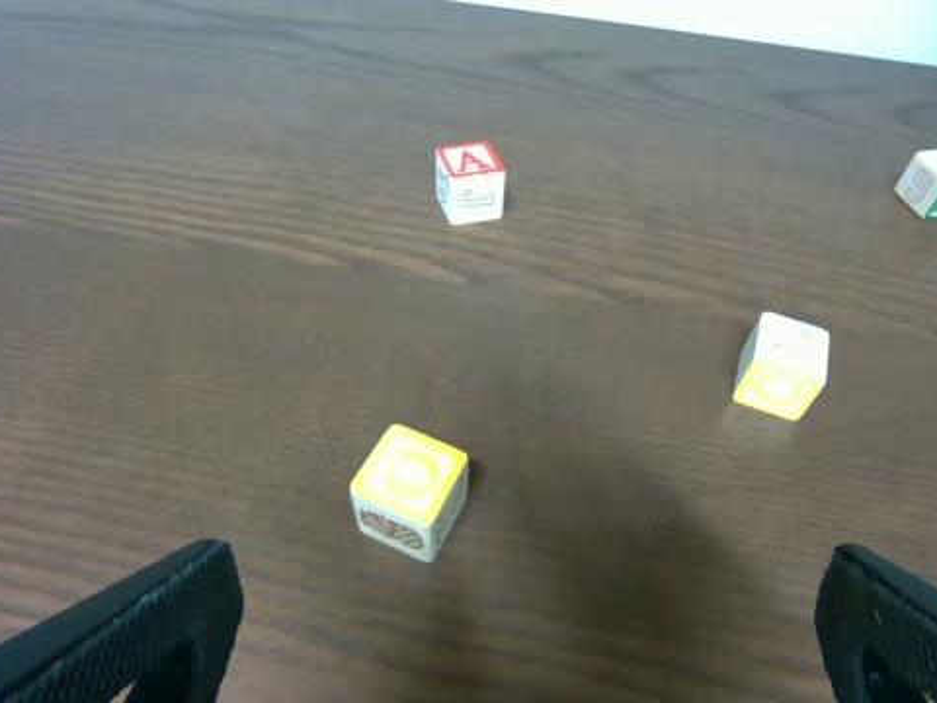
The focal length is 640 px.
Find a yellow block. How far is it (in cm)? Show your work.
Pixel: (408, 475)
Edge pixels: (371, 455), (448, 492)
Size in pixels = sqrt((448 - 371)^2 + (492 - 455)^2) = 85 px
Real size ≈ 2.9 cm
Distance = focal length * real size / size in pixels = 640 * 2.9 / 85 = 21.8 cm
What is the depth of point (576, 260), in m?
0.333
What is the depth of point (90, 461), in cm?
23.4
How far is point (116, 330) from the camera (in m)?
0.275
